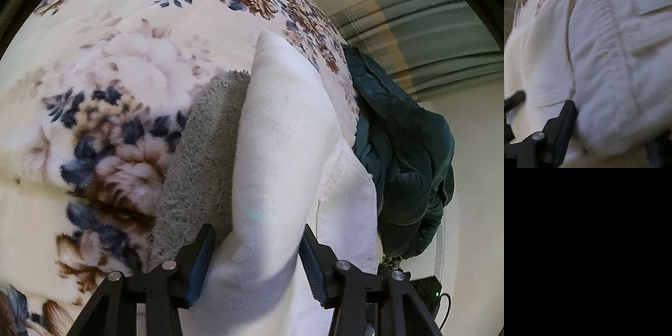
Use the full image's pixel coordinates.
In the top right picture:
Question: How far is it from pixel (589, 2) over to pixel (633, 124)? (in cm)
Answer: Close to 8.9cm.

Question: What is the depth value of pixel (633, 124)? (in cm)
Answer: Its depth is about 8.0cm.

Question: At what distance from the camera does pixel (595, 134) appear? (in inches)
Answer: I'd say 3.8in.

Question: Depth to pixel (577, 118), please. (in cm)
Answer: Roughly 11.0cm from the viewpoint.

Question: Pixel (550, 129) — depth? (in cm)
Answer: Somewhere near 9.0cm.

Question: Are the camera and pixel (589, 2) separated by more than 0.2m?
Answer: no

